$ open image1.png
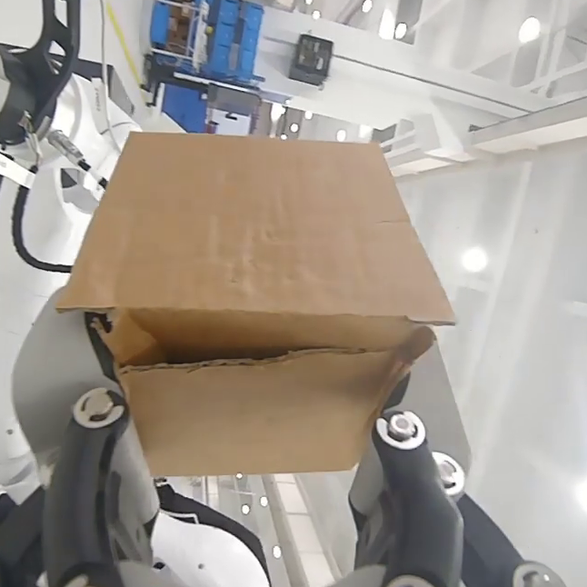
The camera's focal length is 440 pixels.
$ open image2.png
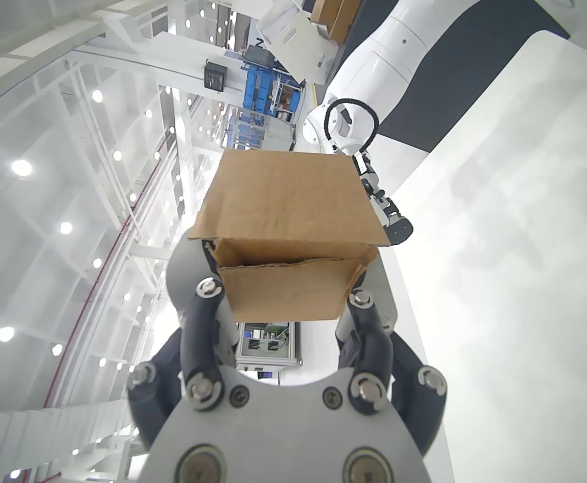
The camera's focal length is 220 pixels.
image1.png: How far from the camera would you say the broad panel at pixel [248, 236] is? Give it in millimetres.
108 mm
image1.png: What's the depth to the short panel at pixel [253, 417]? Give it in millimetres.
116 mm
